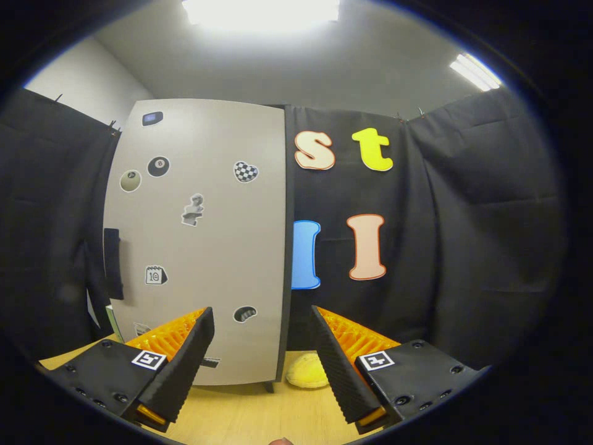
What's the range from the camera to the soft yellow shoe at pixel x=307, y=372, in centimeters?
Roughly 49 cm
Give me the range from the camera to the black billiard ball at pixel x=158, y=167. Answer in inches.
Roughly 11 in
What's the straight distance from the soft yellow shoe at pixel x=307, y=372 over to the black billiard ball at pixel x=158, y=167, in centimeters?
Roughly 76 cm
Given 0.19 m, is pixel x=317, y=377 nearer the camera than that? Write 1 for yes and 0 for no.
0
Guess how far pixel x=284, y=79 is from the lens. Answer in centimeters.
Roughly 142 cm
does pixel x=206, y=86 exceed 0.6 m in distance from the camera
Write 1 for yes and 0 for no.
1
